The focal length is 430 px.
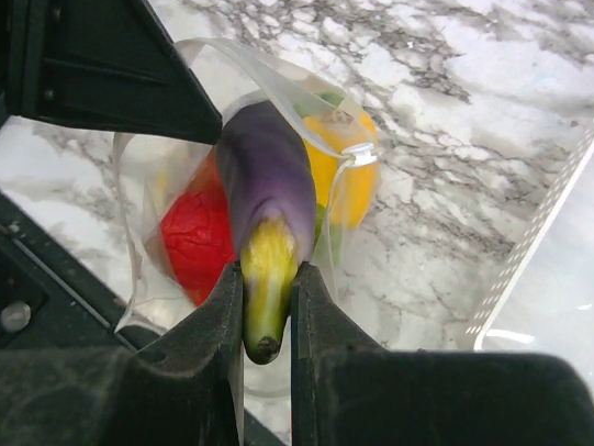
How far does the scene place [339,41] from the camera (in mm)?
474

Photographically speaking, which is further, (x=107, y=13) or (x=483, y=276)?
(x=483, y=276)

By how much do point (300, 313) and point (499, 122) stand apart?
16.33 inches

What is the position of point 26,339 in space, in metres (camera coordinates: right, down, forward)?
(-0.271, 0.118, 0.428)

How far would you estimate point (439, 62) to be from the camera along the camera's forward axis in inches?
18.02

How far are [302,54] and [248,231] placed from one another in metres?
0.382

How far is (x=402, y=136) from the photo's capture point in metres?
0.443

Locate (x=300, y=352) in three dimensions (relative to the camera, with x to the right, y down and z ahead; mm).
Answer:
(1, 23, 77)

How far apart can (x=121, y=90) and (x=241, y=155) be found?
0.056m

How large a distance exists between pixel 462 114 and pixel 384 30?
0.423 ft

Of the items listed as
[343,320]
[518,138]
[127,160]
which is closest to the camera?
[343,320]

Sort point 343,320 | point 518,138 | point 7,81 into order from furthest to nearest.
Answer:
point 518,138 > point 7,81 > point 343,320

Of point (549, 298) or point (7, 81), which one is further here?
point (549, 298)

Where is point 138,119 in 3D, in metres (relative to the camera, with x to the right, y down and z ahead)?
(-0.069, -0.045, 0.186)

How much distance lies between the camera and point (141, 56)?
0.173 metres

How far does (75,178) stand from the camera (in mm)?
465

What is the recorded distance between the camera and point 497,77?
1.469 feet

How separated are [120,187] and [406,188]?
29.9cm

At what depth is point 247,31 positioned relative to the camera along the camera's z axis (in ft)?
1.598

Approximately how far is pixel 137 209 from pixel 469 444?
0.460 m

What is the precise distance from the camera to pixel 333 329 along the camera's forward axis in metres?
0.089

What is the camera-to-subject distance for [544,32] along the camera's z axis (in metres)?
0.455
